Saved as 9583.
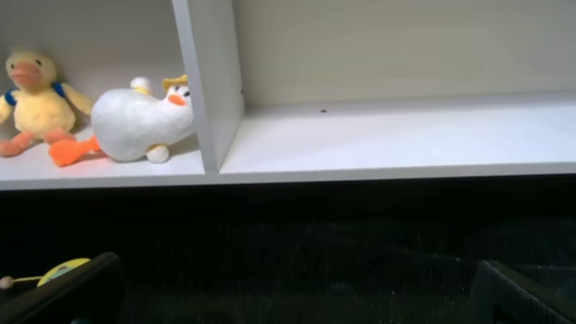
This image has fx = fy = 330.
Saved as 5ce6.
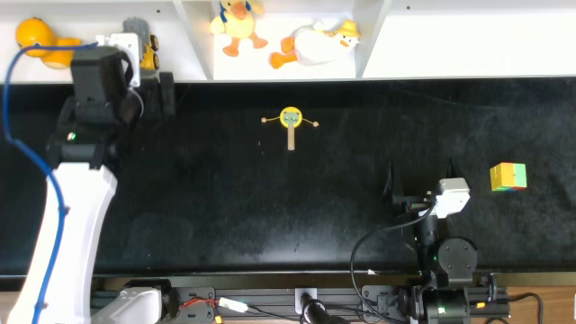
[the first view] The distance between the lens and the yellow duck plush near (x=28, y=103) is 396 mm.
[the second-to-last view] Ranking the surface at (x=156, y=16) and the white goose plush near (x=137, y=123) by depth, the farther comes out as the surface at (x=156, y=16).
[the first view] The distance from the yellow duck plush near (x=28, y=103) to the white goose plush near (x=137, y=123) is 188 mm.
